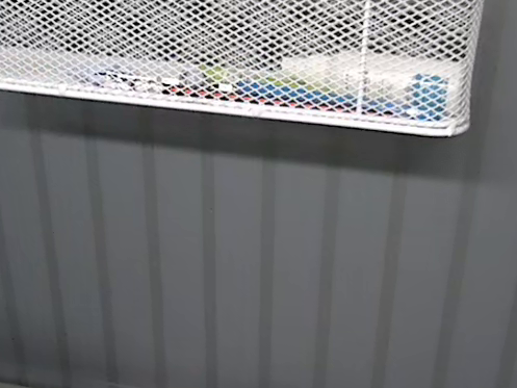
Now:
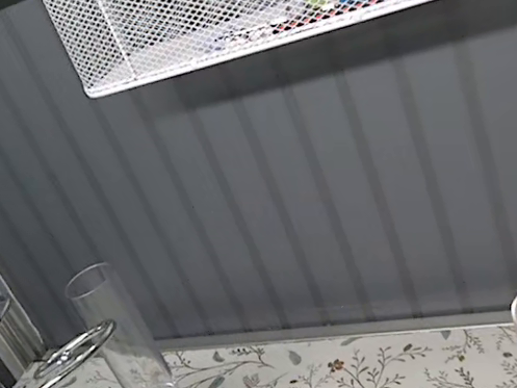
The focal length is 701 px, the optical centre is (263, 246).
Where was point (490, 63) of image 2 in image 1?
[357, 198]
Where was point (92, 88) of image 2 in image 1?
out of view
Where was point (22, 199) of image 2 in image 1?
out of view
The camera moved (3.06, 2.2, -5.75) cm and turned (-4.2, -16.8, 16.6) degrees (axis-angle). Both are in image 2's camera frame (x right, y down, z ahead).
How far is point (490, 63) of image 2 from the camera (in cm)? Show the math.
Same point in image 1: (357, 198)
Lens distortion: small, but non-square pixels can throw off triangulation
Estimated depth ≈ 61.0 cm
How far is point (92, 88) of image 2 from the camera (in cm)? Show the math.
Same point in image 1: out of view, so can't triangulate
Estimated depth ≈ 61.7 cm
